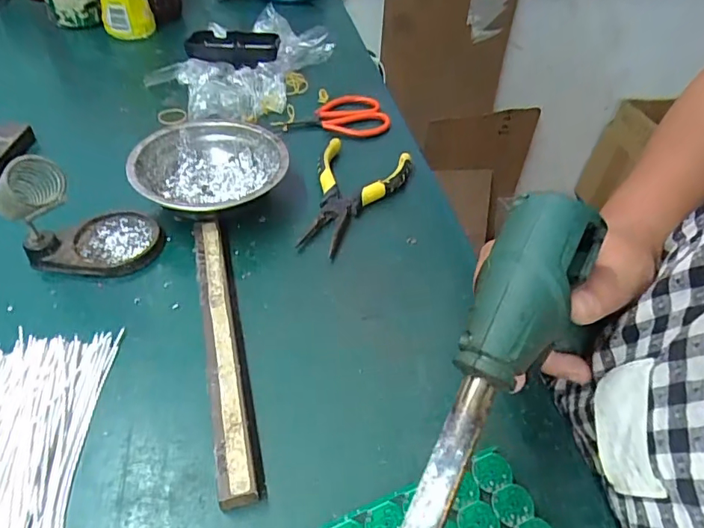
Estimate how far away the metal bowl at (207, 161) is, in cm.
42.6
